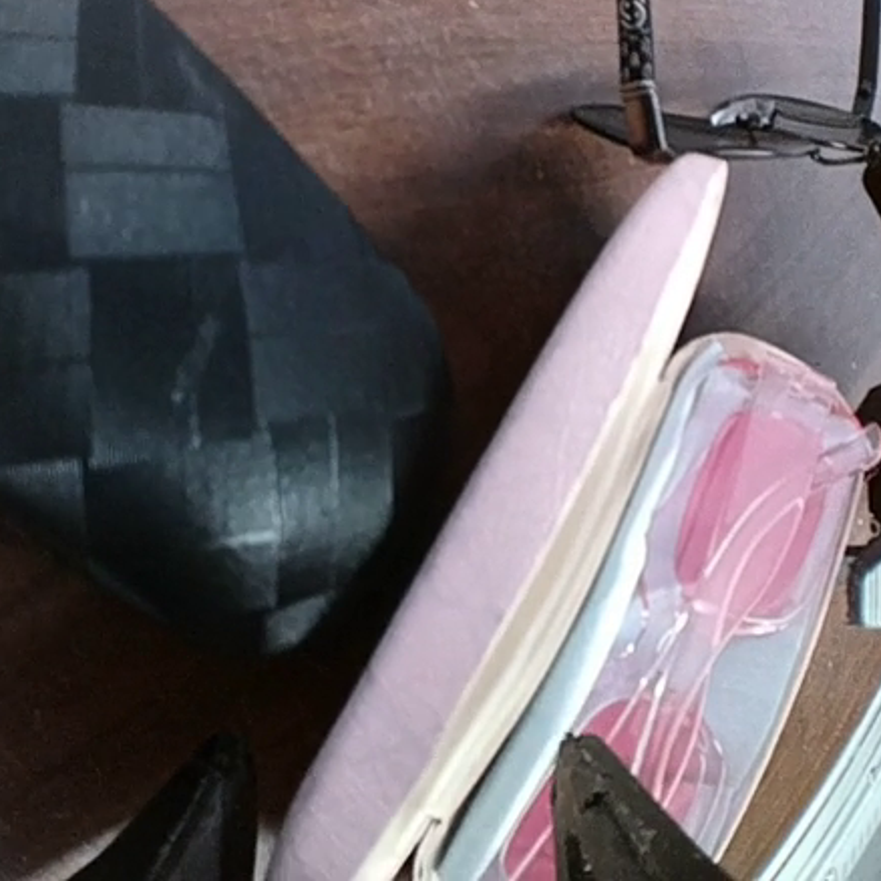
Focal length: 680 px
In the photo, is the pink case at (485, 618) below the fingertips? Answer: No.
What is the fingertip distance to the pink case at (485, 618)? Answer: 3.4 centimeters.
